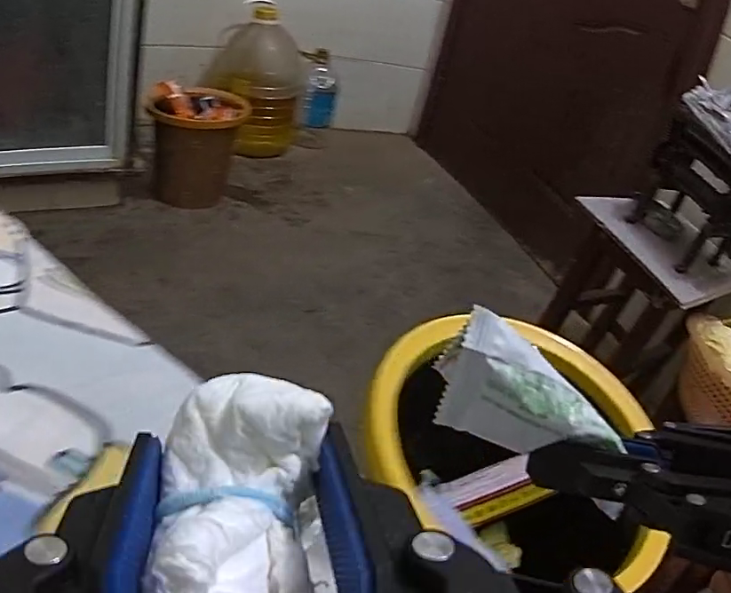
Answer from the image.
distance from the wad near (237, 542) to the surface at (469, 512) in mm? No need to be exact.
~437 mm
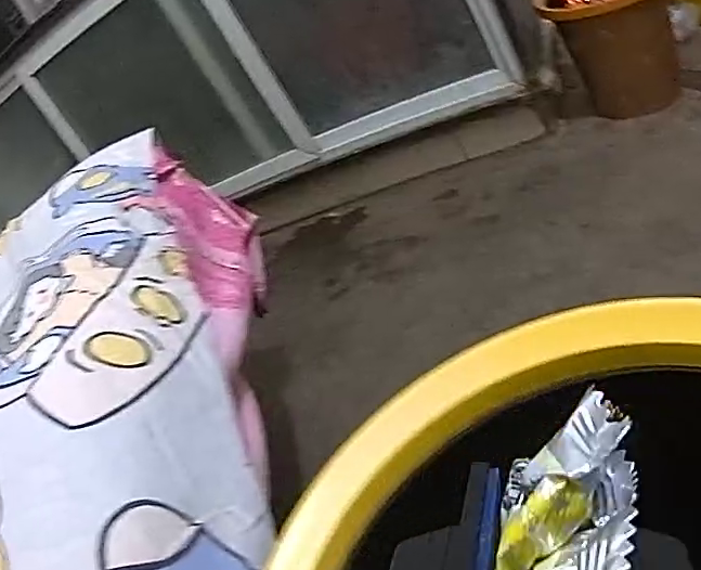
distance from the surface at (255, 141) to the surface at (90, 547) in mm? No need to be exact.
~1269 mm
